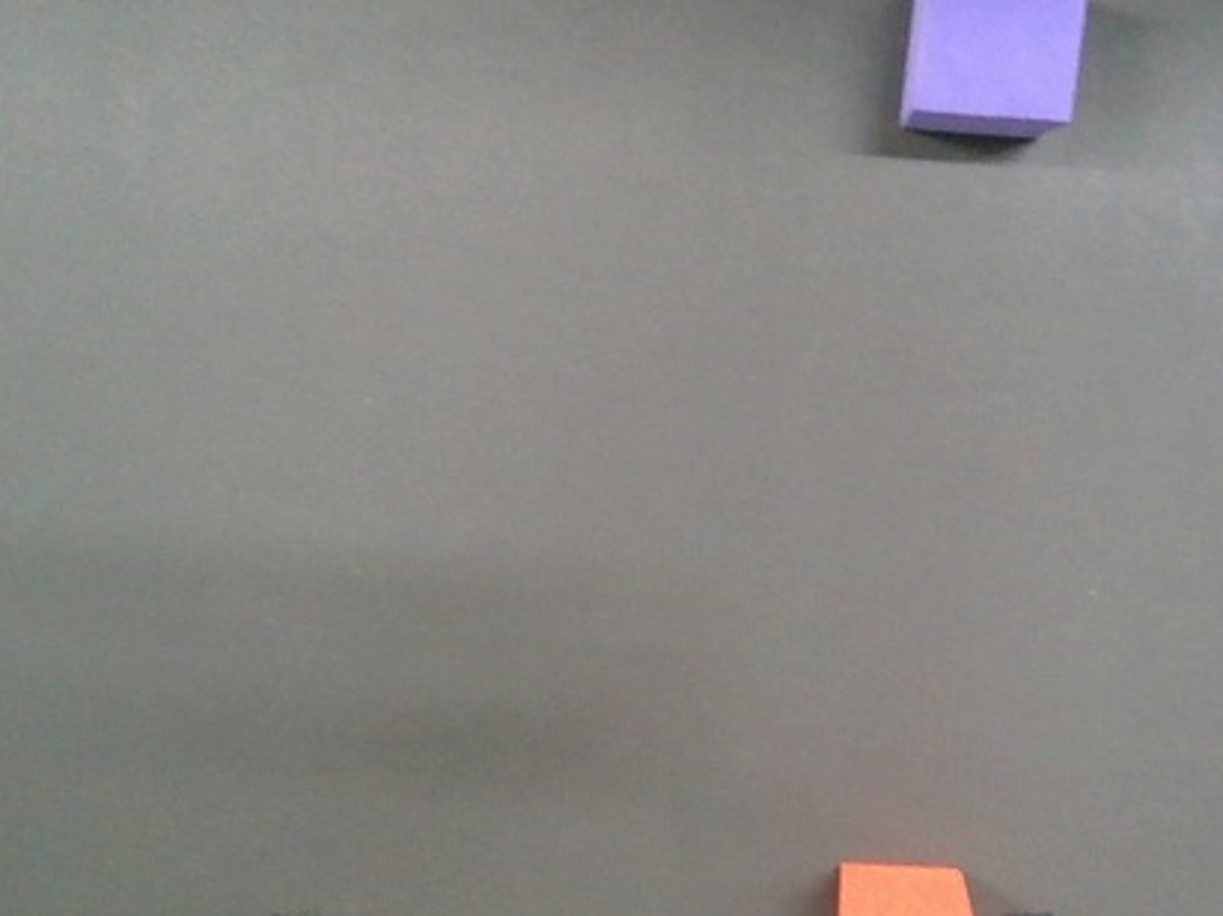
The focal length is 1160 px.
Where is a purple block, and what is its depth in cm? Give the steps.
Pixel: (995, 34)
Endpoints: (913, 32), (1078, 51)
Size in pixels = √((1078 - 913)² + (51 - 32)²) = 166 px
True size ≈ 6.4 cm
Distance from the camera = focal length · true size / size in pixels = 1160 · 6.4 / 166 = 44.7 cm
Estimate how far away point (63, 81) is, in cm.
52.7
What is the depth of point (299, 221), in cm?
53.3
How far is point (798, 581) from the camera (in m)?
0.553
